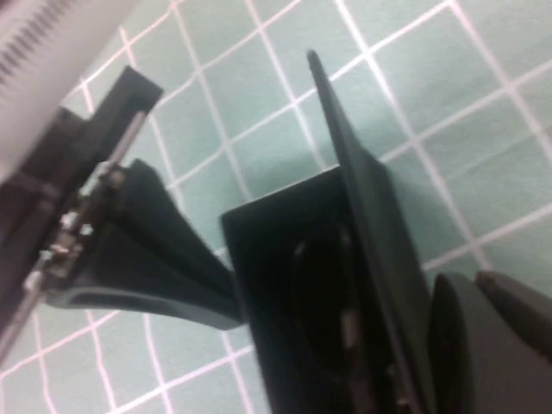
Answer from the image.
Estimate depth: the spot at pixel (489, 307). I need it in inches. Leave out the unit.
3.7
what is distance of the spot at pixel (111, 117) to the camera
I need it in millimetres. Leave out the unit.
195
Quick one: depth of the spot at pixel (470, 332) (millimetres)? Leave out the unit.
86
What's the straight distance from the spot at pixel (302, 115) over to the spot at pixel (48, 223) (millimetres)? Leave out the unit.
146
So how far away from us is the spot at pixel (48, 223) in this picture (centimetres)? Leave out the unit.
18.1
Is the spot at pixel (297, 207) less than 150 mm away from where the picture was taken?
Nope
